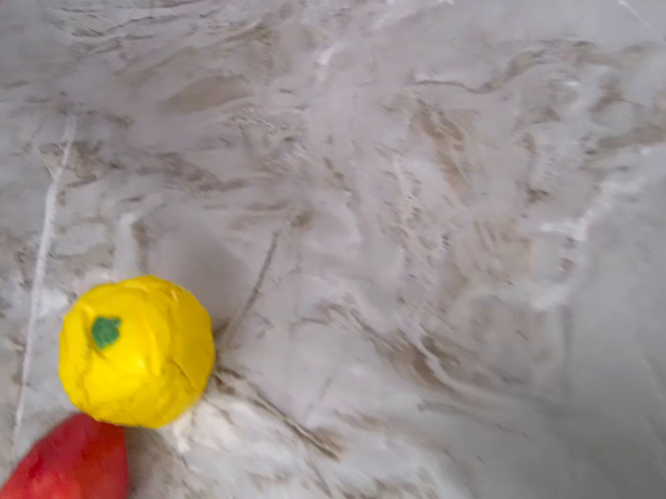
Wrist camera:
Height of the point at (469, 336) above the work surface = 0.0 cm
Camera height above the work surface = 25.7 cm
